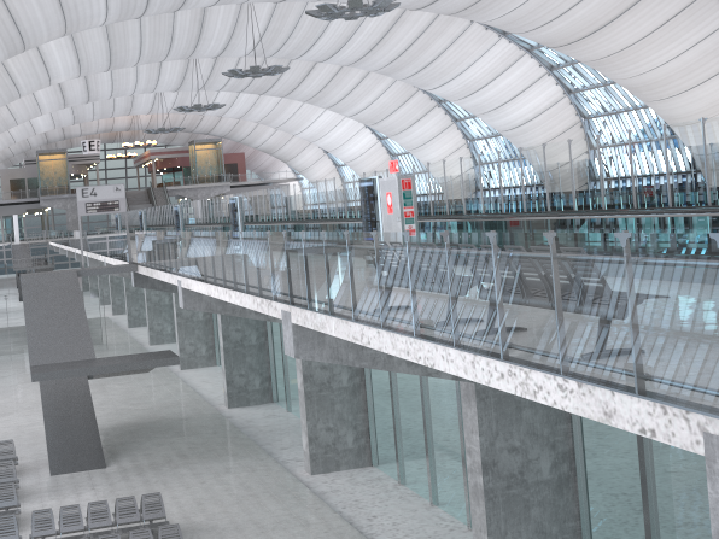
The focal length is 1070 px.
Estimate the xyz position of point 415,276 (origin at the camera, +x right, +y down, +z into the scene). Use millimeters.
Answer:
(543, 66, 10556)

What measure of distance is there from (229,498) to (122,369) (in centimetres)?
441

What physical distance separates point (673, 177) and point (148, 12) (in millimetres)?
38549

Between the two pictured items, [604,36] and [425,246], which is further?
[604,36]

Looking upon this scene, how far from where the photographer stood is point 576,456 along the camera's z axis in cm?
1685

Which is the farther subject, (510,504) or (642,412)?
(510,504)

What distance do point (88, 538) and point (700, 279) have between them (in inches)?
673

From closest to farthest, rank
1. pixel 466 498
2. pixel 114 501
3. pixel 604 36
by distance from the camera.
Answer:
pixel 466 498 < pixel 114 501 < pixel 604 36

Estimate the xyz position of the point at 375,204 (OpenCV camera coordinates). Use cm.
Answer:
(33, -134, 2205)

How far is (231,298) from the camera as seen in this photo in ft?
63.7

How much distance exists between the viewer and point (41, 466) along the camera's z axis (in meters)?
28.6

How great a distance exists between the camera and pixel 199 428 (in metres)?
32.1

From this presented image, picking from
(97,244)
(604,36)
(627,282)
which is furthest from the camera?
(604,36)

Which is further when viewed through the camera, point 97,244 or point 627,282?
point 97,244

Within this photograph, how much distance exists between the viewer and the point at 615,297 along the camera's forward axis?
7180 mm

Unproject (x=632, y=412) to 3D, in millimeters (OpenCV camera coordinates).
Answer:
(1769, 926, 7176)

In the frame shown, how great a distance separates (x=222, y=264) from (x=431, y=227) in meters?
4.88

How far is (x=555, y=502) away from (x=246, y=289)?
234 inches

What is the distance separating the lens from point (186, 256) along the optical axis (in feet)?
77.9

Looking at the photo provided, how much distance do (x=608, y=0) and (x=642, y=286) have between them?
49191 millimetres

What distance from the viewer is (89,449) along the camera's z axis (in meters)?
28.7

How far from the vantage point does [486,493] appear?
16.5 m

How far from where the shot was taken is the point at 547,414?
54.9 feet
